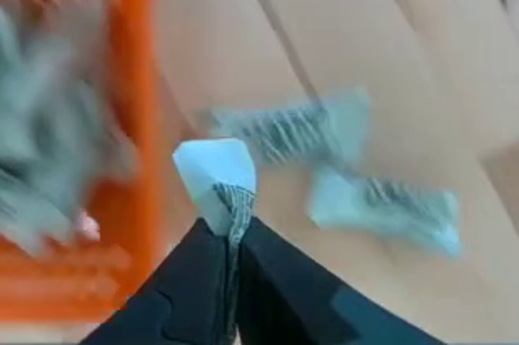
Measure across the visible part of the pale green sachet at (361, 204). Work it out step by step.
Real span ≈ 5.2 cm
Opposite edges: (309, 193), (456, 224)
Span in the image = √((456 - 309)² + (224 - 193)²) = 150 px
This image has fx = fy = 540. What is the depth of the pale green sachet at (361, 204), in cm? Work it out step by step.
Depth = focal length × real span / span in the image = 540 × 5.2 / 150 = 18.7 cm
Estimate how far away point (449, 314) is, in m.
0.193
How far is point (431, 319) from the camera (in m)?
0.194
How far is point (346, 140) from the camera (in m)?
0.189
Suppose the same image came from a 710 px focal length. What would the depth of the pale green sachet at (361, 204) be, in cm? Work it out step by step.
Depth = focal length × real span / span in the image = 710 × 5.2 / 150 = 24.6 cm
